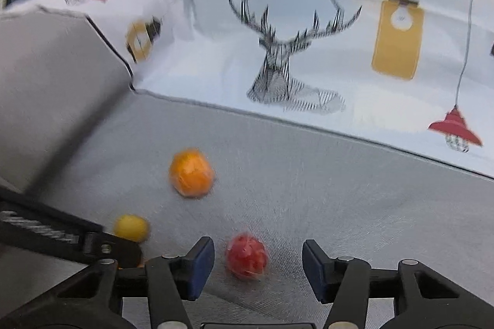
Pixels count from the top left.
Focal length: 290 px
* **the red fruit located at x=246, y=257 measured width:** 3 cm
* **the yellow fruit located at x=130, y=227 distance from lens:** 21 cm
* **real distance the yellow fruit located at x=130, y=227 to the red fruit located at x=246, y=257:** 10 cm
